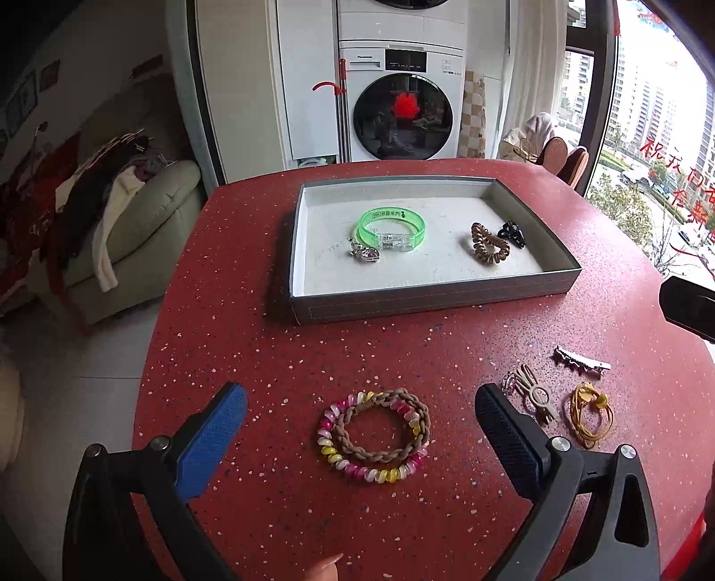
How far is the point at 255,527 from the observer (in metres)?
0.126

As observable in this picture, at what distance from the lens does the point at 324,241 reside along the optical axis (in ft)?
0.999

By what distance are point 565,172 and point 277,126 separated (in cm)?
113.6

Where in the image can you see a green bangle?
[391, 228]

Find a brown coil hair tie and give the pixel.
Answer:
[489,244]

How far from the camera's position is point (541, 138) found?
79.7 cm

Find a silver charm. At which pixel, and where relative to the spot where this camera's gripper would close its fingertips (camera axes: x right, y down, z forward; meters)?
(365, 254), offset (0.006, -0.087, 0.146)

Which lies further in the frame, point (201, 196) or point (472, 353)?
point (201, 196)

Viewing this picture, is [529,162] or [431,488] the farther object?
[529,162]

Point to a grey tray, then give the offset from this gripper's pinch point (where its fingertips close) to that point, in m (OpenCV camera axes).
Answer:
(429, 297), offset (0.057, -0.041, 0.090)

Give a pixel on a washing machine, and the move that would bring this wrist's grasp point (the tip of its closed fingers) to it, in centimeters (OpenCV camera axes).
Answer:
(402,103), offset (20.0, -98.4, 90.1)

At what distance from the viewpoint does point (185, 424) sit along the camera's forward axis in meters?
0.073

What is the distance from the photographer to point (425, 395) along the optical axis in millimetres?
188

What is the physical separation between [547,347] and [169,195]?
97.6 centimetres

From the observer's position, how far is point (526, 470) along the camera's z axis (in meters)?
0.060

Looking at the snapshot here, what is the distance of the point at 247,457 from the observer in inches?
6.28

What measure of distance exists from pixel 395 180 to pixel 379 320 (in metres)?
0.221

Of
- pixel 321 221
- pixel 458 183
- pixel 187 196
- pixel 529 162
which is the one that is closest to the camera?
pixel 321 221

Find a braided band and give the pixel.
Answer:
[374,436]

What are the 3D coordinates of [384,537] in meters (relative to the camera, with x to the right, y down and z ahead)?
(0.015, 0.141, 0.123)

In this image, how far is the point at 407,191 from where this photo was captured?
363 mm

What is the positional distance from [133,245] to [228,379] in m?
0.861

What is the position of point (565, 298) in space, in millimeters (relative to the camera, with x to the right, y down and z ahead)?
(226, -8, 242)
